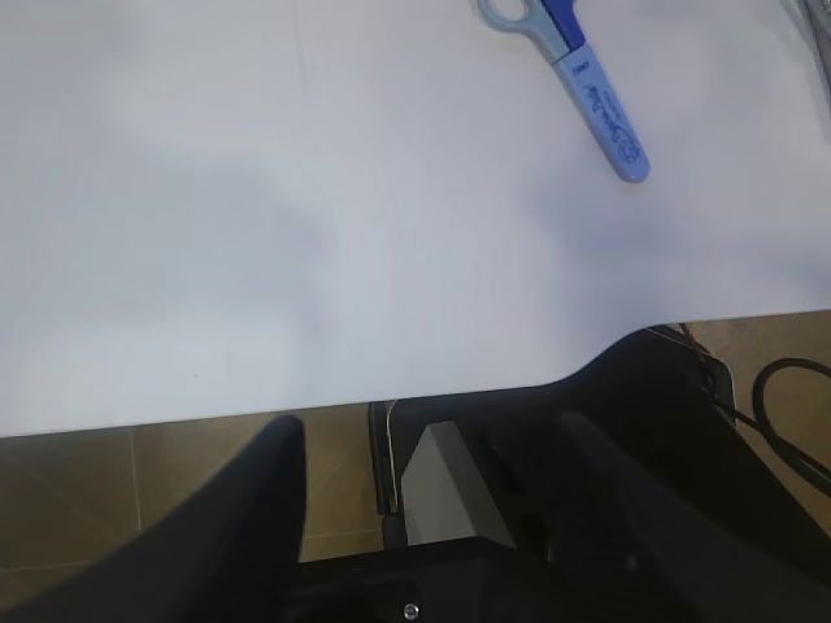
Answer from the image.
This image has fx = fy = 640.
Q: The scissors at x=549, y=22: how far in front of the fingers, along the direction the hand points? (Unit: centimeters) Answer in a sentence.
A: Along where the gripper points, the separation between its tips and the scissors at x=549, y=22 is 22.1 centimeters.
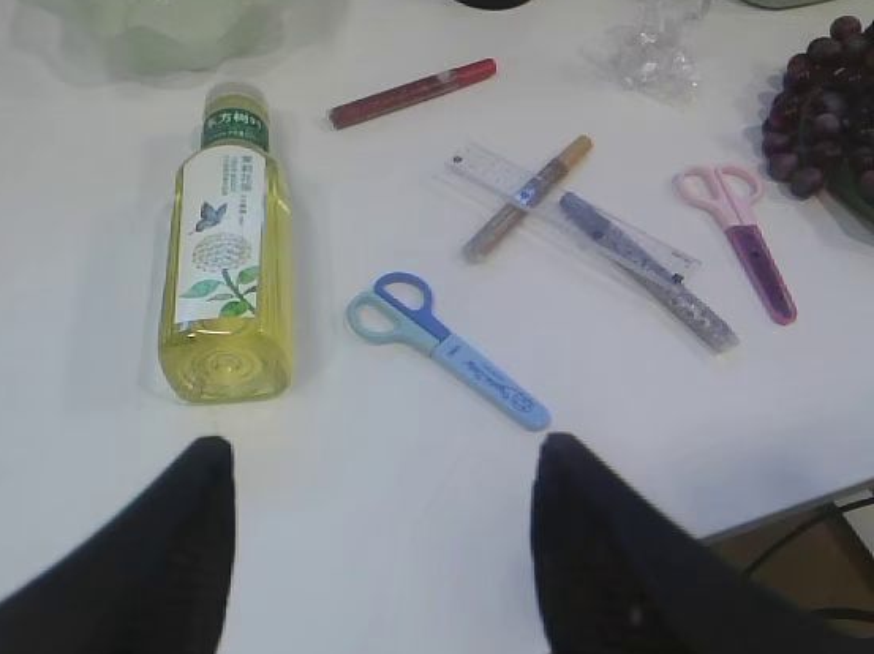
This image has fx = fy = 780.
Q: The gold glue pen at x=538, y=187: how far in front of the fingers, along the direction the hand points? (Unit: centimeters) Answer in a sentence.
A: Along where the gripper points, the separation between its tips and the gold glue pen at x=538, y=187 is 37.6 centimeters.
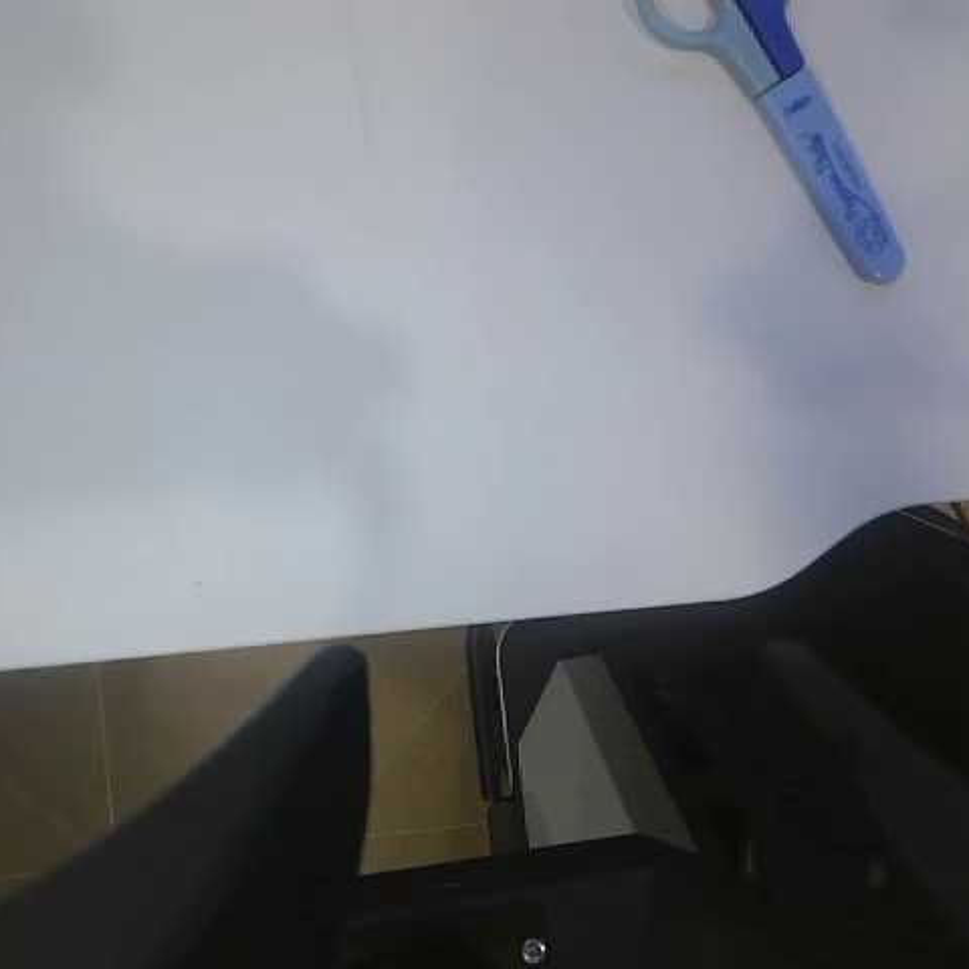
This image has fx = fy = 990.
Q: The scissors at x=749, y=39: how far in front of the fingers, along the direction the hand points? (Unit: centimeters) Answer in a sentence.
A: Along where the gripper points, the separation between its tips and the scissors at x=749, y=39 is 22.0 centimeters.
